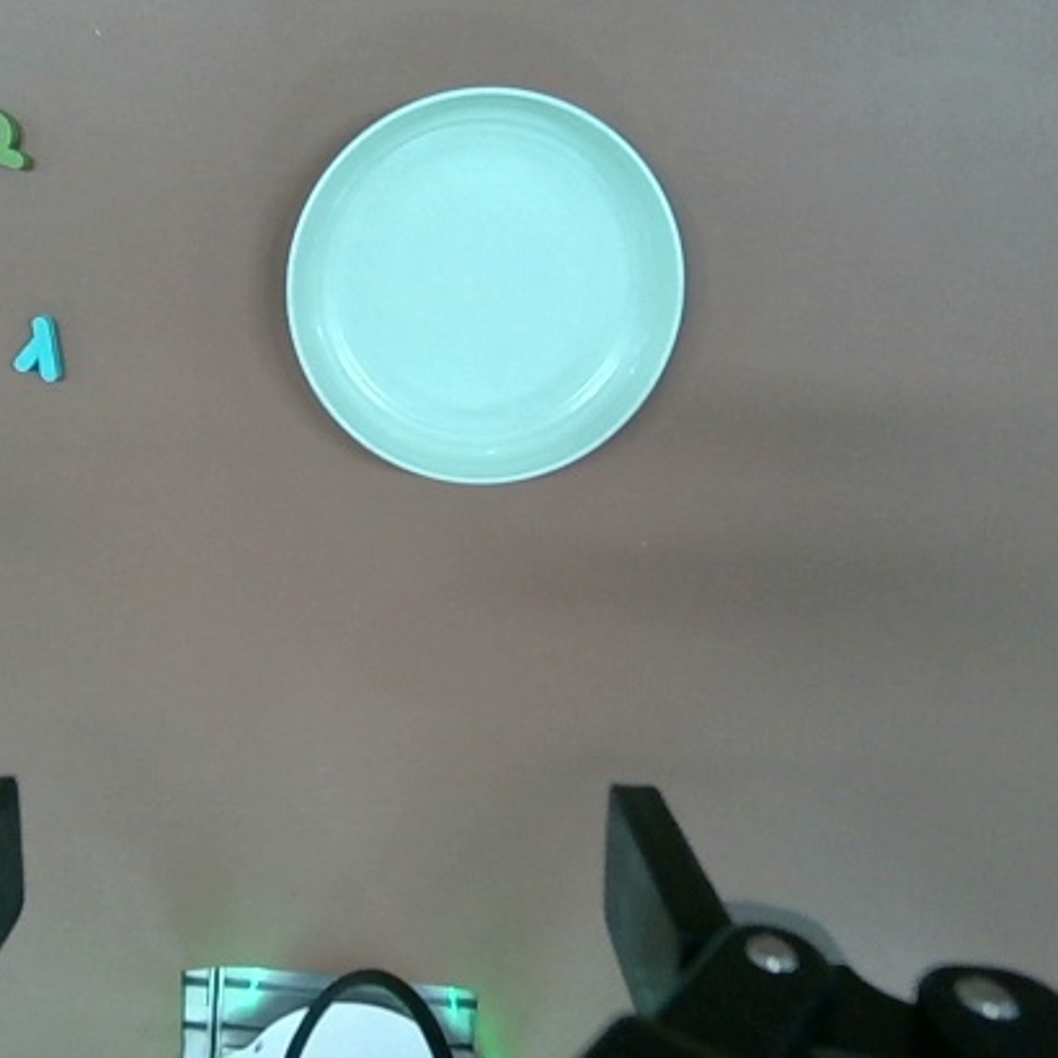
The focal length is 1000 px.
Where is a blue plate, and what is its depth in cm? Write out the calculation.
Pixel: (489, 282)
Endpoints: (287, 285), (682, 285)
Size in the image = 682 - 287 = 395 px
Actual size: about 19.8 cm
Distance from the camera = focal length * actual size / size in the image = 1000 * 19.8 / 395 = 50.1 cm
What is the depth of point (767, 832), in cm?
62.3
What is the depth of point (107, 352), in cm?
53.9
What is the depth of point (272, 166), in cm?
50.8
